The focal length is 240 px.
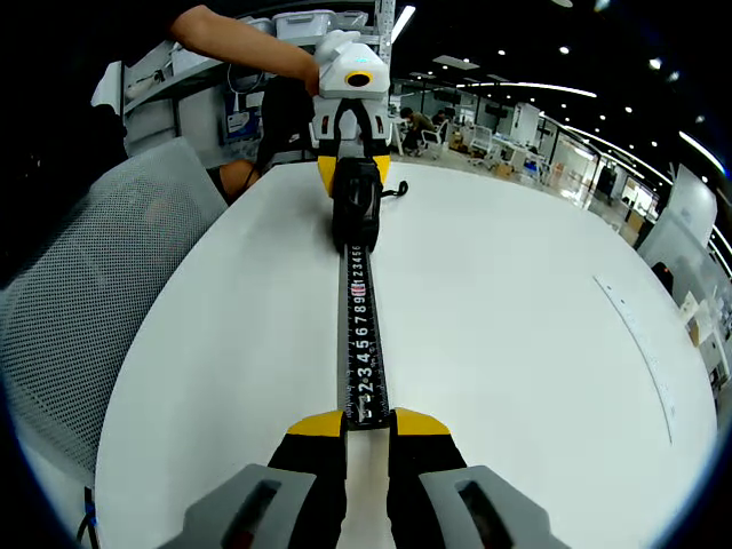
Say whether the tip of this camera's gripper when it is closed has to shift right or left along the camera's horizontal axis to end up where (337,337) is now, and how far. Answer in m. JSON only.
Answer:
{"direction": "left", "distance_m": 0.026}

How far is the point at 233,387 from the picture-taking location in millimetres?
129

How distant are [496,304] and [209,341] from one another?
243 mm

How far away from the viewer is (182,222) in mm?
250

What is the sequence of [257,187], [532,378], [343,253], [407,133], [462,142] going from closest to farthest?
[532,378], [343,253], [257,187], [407,133], [462,142]

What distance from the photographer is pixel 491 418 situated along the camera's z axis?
12.6cm

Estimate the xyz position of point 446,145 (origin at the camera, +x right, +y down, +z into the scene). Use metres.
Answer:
(1.500, -2.846, 3.942)

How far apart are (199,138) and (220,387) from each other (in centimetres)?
251.3

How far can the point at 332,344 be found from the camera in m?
0.161

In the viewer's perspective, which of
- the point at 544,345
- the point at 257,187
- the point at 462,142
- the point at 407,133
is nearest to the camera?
the point at 544,345

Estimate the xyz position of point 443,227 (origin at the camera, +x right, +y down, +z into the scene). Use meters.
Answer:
(0.096, -0.084, 0.299)

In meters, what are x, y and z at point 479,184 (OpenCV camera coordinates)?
(0.258, -0.251, 0.487)

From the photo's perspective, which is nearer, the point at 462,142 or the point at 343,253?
the point at 343,253

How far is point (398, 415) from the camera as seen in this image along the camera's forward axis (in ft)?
0.319

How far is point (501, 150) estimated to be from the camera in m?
3.221

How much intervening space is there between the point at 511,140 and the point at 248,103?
477.2 centimetres

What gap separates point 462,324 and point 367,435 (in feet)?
0.370

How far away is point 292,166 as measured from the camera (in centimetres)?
48.4

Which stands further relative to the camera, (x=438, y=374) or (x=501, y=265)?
(x=501, y=265)

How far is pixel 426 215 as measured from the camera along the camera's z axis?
0.318 m

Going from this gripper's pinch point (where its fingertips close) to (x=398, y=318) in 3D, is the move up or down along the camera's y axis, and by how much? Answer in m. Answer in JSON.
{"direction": "up", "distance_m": 0.041}

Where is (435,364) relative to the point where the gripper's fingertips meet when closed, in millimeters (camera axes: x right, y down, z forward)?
(40, -12, 30)

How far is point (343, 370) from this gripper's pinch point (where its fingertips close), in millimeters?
32

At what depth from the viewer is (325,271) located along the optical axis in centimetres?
21.6

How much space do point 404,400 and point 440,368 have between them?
0.116 ft

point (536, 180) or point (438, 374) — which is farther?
point (536, 180)

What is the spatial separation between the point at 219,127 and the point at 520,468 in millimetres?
2902
